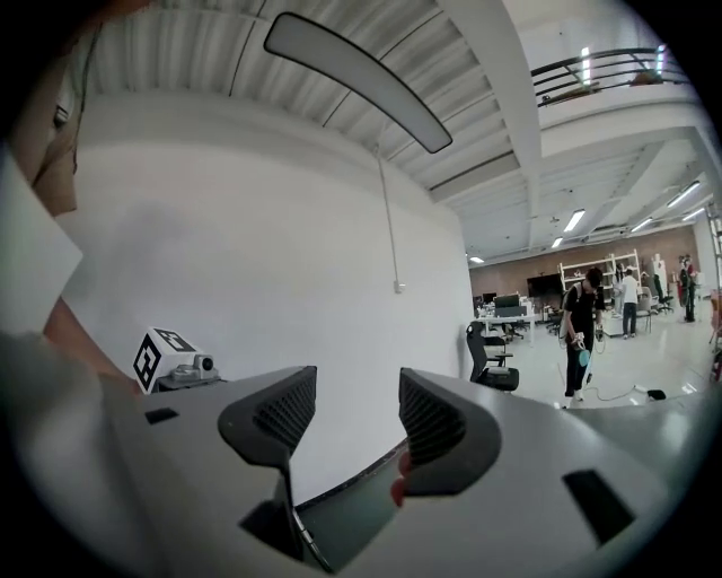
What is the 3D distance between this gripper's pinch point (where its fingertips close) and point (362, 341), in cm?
94.0

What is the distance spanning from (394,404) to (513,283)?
6129mm

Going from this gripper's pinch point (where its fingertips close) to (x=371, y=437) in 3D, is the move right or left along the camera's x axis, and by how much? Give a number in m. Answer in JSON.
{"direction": "right", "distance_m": 0.059}

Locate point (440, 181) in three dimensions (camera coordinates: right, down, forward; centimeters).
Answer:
(93.9, -128.2, 179.2)

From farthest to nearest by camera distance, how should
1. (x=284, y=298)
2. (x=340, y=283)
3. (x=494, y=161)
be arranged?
(x=494, y=161), (x=340, y=283), (x=284, y=298)

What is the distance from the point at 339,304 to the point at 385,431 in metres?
0.999

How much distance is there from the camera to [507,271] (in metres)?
4.893

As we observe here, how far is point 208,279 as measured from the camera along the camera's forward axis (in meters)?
0.538

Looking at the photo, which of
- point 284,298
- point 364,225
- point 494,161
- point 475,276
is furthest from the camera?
point 475,276

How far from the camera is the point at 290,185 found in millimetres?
823

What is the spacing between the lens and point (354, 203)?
1115 millimetres

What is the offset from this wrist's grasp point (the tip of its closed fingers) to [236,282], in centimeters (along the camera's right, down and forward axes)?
(-52.6, -6.5, 50.6)

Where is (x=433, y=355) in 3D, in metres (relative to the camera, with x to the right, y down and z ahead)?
(0.675, 0.672, 1.509)

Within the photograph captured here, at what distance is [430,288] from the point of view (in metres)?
1.607

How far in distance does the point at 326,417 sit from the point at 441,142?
5.967 feet

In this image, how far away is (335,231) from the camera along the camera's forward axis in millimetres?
982

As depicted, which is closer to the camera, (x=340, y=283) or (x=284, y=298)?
(x=284, y=298)

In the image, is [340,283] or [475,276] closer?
[340,283]

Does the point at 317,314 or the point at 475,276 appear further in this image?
the point at 475,276

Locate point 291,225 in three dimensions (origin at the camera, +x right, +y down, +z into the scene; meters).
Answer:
(-0.372, -0.311, 0.808)

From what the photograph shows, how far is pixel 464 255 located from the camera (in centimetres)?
253.1

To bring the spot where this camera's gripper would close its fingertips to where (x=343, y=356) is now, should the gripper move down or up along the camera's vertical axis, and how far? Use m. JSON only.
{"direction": "down", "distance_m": 0.340}

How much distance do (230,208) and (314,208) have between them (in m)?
0.441

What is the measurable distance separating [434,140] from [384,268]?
953 mm

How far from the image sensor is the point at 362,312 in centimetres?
103.3

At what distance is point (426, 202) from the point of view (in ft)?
6.200

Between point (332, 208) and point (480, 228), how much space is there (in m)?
3.627
